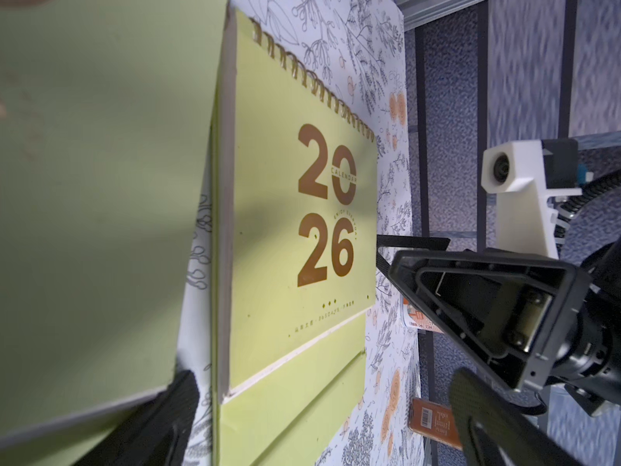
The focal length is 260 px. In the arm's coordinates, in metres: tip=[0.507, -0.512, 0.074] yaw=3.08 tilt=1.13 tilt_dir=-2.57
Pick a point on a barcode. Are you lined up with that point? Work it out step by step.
Barcode: at (426, 418)
Spot straight below the gripper: (260, 363)
Error right in the picture ≈ 0.344 m
Error up in the picture ≈ -0.179 m
Picture right, in the arm's axes = (cos(yaw), sin(yaw)) = (cos(3.08), sin(3.08)) = (-0.998, 0.062)
Picture up, in the arm's axes = (-sin(yaw), cos(yaw)) = (-0.062, -0.998)
Move = error right × picture right + error up × picture up = 0.344 × (-0.998, 0.062) + (-0.179) × (-0.062, -0.998) = (-0.332, 0.200) m
New position = tip + move = (0.507, -0.512) + (-0.332, 0.200) = (0.175, -0.312) m
Length of the move = √((-0.332)² + 0.200²) = 0.388 m
Lined up (within 0.02 m)? 0.388 ≥ 0.02, so no
